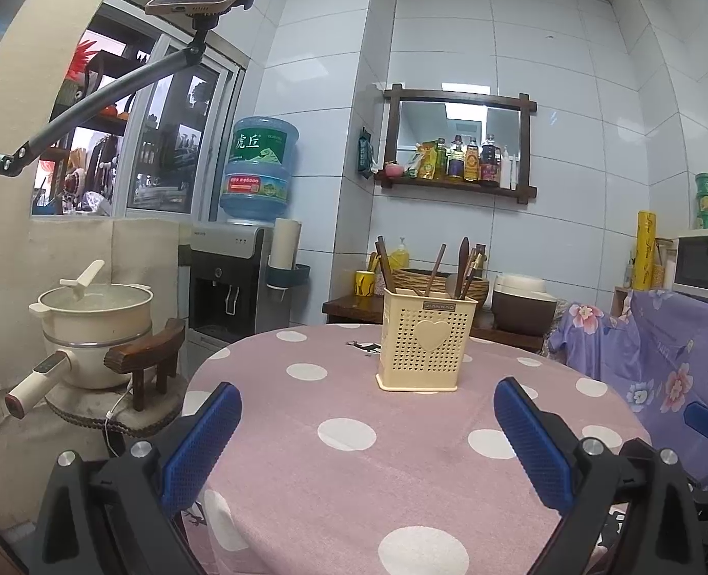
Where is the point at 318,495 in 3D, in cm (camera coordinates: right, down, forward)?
(-3.3, 18.6, 23.5)

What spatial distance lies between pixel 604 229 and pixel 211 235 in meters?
1.71

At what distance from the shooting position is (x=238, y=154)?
1.00m

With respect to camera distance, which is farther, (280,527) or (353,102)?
(353,102)

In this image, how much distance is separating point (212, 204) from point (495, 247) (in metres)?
1.27

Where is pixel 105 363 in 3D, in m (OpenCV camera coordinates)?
(-0.432, 0.128, 0.404)

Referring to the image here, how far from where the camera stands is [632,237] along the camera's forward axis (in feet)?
3.56

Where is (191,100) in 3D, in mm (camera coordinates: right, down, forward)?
(-670, -765, 990)

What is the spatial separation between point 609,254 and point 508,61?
1129 millimetres

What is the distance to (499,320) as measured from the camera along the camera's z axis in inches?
37.94

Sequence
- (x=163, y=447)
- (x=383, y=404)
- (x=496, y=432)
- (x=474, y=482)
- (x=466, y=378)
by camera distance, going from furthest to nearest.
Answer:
1. (x=466, y=378)
2. (x=383, y=404)
3. (x=496, y=432)
4. (x=474, y=482)
5. (x=163, y=447)

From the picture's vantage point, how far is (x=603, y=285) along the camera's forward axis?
46.17 inches

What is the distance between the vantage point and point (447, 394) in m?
0.47

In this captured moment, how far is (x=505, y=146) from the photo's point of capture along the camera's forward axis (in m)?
1.28

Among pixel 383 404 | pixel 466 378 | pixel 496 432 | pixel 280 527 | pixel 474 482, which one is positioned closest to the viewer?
pixel 280 527

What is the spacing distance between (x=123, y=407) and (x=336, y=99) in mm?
1262

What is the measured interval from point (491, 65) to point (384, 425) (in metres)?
1.74

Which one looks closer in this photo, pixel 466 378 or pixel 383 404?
pixel 383 404

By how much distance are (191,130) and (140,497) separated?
137.2 centimetres

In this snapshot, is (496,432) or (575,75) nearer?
(496,432)

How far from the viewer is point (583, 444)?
6.0cm

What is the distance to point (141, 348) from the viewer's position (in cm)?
44.4

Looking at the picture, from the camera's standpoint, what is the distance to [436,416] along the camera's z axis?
40.0 centimetres
